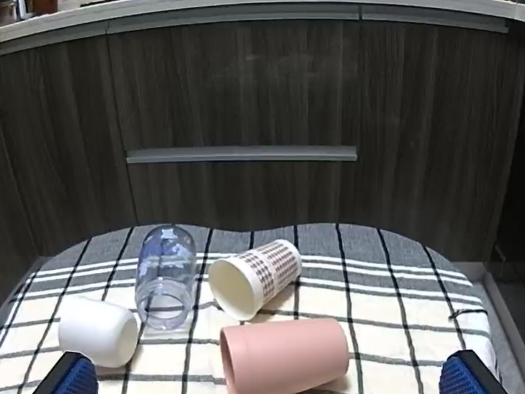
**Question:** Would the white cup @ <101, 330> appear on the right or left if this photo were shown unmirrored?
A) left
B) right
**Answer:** A

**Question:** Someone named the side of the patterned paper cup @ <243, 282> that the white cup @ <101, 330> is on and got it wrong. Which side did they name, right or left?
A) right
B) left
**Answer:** A

